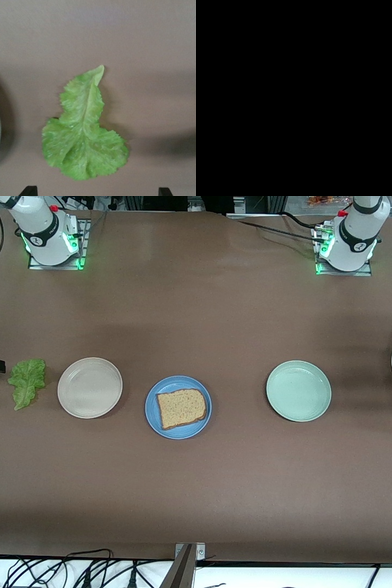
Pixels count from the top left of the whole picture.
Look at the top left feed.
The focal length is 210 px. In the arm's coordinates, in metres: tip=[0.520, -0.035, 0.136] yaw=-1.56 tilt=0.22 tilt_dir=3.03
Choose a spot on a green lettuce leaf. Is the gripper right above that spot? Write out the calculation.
Green lettuce leaf: pixel (83, 138)
Spot straight below the gripper: (106, 135)
Error right in the image ≈ -0.032 m
Error up in the image ≈ -0.010 m
Image right, in the arm's axes = (cos(yaw), sin(yaw)) = (cos(-1.56), sin(-1.56)) = (0.011, -1.000)
Image up, in the arm's axes = (-sin(yaw), cos(yaw)) = (1.000, 0.011)
Move = error right * image right + error up * image up = -0.032 * (0.011, -1.000) + (-0.010) * (1.000, 0.011) = (-0.010, 0.032) m
New position = tip + move = (0.520, -0.035) + (-0.010, 0.032) = (0.510, -0.003) m
Length of the move = sqrt((-0.010)^2 + 0.032^2) = 0.034 m
Lined up (within 0.02 m)? 0.034 >= 0.02, so no
